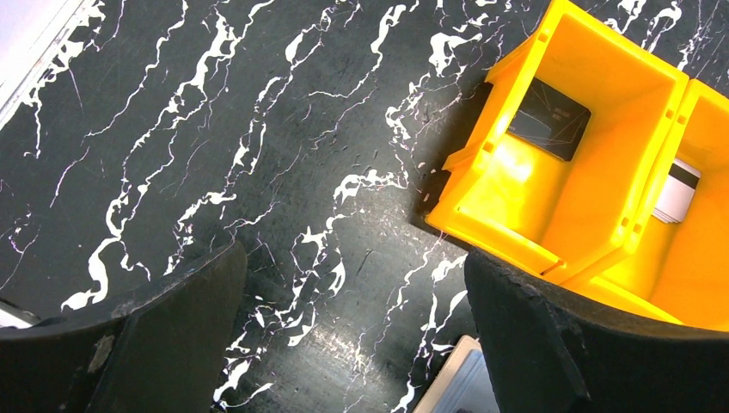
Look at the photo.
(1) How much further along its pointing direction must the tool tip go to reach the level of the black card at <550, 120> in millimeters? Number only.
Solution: 194
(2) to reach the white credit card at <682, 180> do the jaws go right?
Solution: Yes.
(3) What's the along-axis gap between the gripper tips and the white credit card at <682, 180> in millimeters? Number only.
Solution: 162
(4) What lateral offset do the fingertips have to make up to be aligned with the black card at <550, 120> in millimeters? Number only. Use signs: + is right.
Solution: +176
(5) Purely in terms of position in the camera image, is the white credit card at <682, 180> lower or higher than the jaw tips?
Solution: Higher.
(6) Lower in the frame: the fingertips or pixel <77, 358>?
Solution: Pixel <77, 358>.
